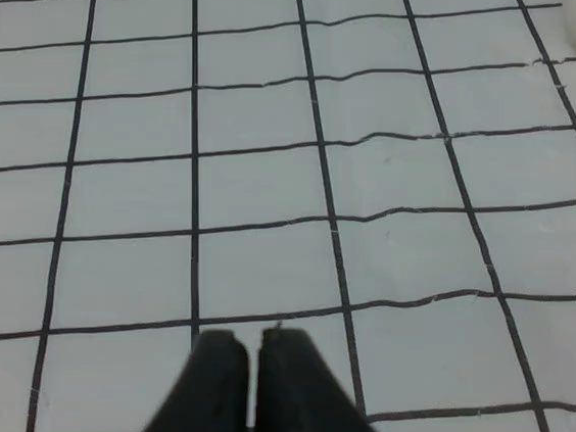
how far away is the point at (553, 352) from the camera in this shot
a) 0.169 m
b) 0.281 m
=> b
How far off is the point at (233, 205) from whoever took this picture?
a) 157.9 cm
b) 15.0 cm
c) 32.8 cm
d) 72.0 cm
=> c
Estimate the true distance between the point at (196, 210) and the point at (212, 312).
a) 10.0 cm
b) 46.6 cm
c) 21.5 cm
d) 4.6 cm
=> d
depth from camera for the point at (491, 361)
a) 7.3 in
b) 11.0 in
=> b
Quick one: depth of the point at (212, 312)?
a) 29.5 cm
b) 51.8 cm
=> a
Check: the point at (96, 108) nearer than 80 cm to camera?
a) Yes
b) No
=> a
